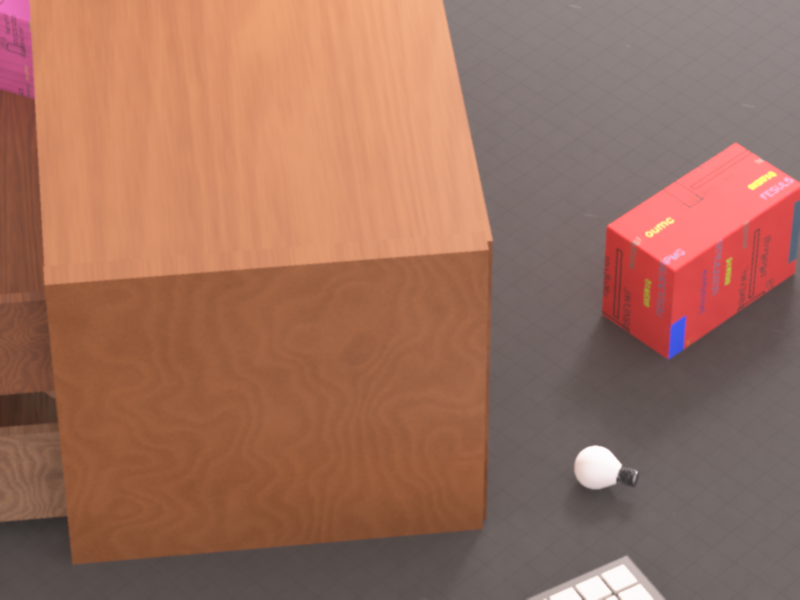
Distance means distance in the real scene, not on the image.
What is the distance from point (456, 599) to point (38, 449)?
0.907 feet

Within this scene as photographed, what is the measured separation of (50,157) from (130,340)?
132 mm

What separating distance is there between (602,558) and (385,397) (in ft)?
0.607

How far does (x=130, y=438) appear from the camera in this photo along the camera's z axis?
2.013 metres

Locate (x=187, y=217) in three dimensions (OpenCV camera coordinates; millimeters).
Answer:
(-127, -49, 1967)

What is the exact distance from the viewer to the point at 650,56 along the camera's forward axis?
246.4 centimetres

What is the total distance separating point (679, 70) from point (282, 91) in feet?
1.598

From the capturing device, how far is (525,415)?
2.180 metres

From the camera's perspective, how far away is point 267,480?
2051mm

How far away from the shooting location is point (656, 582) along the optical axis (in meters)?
2.068

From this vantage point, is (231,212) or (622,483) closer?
(231,212)

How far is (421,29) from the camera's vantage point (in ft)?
6.895

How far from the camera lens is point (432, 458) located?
205.5cm

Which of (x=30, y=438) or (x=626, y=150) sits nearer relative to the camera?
(x=30, y=438)

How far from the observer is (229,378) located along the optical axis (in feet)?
6.525

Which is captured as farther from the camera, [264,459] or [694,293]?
[694,293]

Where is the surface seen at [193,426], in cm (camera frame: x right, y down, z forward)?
(-12.6, 7.7, 201.2)

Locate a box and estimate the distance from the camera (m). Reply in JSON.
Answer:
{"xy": [701, 250], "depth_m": 2.180}
